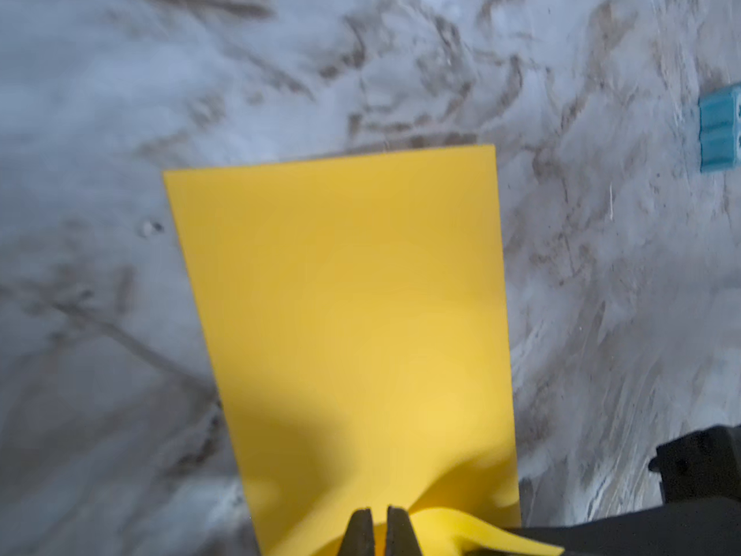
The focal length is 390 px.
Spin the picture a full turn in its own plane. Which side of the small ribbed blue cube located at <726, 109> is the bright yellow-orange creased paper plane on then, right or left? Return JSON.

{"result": "left"}

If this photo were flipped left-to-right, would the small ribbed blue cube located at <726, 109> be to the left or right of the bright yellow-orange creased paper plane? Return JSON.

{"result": "left"}

